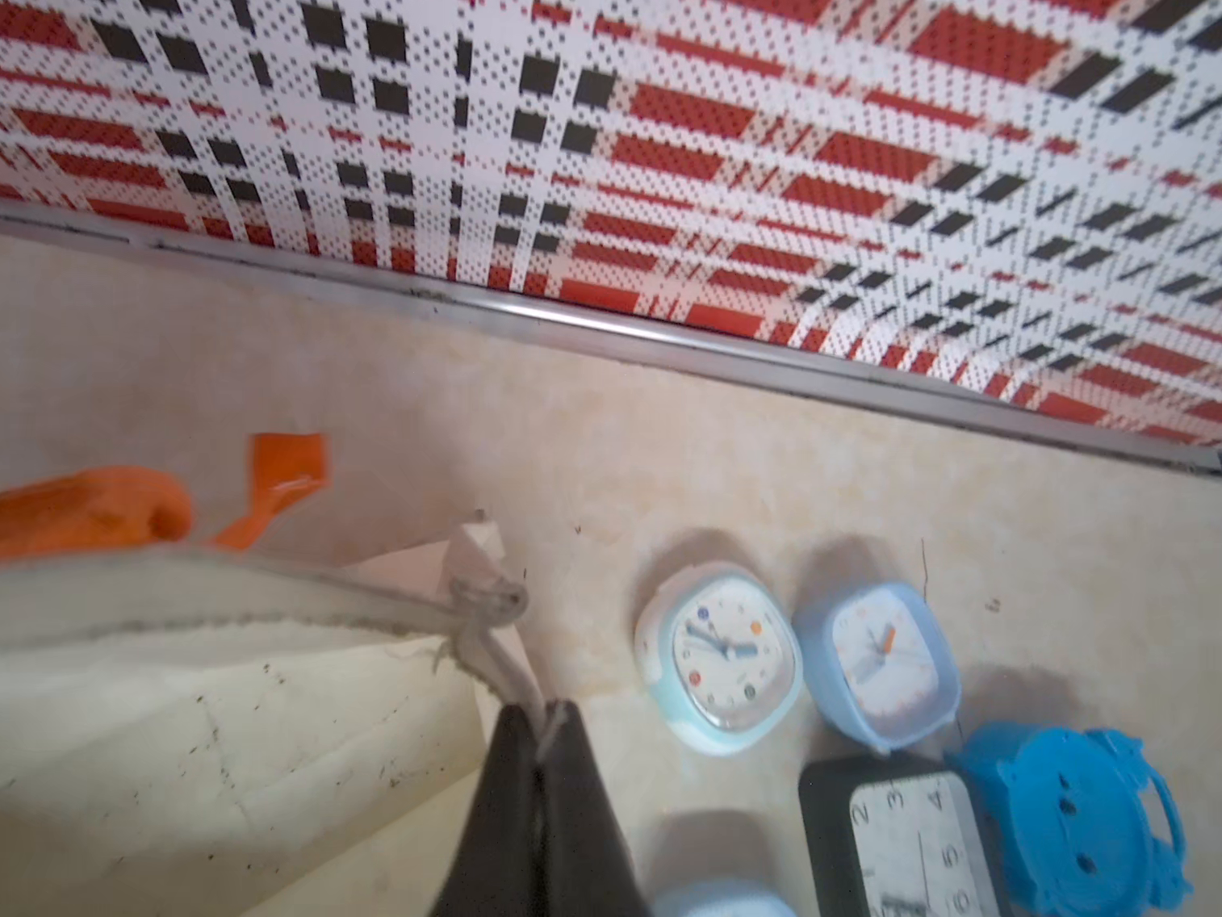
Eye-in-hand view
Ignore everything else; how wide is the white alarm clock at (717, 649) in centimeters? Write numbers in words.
Ten centimetres

